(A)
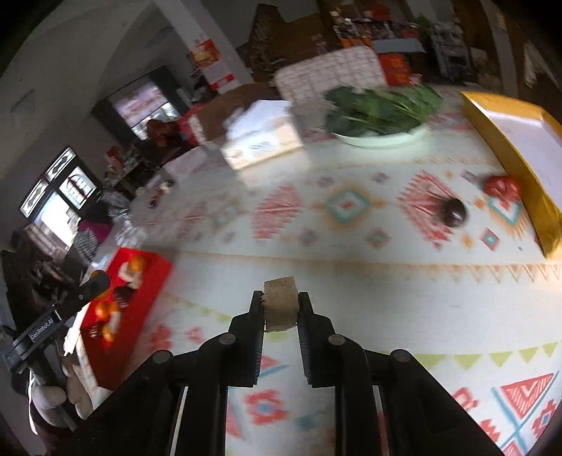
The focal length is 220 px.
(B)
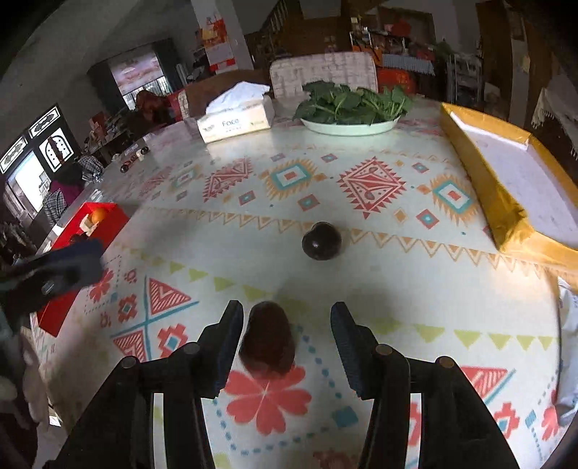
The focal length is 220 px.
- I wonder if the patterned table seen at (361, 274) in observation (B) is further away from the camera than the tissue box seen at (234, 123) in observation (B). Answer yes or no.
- No
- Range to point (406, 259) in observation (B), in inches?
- About 5.6 inches
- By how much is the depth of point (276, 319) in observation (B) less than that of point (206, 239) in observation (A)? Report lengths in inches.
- 7.0 inches
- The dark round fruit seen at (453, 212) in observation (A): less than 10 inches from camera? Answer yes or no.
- Yes
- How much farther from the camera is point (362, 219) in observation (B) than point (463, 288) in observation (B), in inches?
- About 2.4 inches
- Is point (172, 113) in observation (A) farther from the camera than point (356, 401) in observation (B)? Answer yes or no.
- Yes
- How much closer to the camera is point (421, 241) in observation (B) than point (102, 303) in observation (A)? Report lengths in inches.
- 5.8 inches
